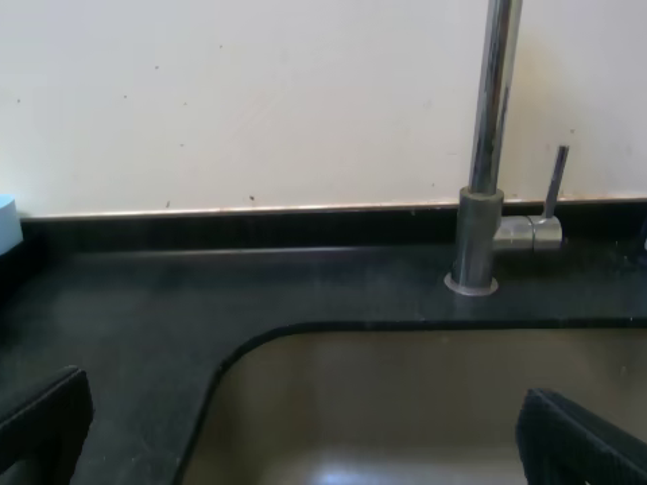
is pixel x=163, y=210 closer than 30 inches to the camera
Yes
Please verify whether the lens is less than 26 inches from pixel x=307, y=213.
Yes
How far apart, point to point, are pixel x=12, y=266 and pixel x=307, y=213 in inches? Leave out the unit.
13
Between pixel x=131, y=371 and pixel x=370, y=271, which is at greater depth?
pixel x=370, y=271
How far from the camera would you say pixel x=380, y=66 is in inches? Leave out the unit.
18
